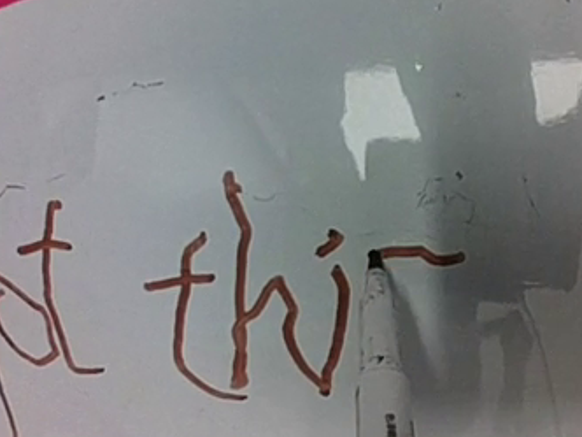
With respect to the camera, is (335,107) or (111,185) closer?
(335,107)

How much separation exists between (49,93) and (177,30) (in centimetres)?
4.3

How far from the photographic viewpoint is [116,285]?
164 mm

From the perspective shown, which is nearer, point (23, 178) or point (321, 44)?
point (321, 44)

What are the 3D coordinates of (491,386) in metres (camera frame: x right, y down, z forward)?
(0.049, 0.043, 0.142)

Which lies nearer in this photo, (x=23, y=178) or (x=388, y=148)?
(x=388, y=148)

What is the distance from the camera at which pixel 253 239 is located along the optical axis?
14.7 cm

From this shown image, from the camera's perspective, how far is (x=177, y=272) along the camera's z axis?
6.16 inches

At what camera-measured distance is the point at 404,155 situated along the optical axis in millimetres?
129

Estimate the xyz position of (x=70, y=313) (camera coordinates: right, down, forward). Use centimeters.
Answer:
(-6.7, 2.9, 17.3)

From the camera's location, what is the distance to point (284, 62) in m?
0.13

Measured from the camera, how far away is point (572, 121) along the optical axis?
4.55 inches

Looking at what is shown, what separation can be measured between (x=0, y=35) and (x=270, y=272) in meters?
0.10

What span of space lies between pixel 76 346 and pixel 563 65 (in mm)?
156

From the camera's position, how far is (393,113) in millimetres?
126

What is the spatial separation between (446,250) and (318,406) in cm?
5.8

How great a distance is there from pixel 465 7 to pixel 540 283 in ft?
0.21

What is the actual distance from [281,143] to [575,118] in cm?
6.5

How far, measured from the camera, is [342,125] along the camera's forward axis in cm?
13.1

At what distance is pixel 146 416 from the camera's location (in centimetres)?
17.9

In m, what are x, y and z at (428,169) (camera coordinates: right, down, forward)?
(0.030, -0.011, 0.128)
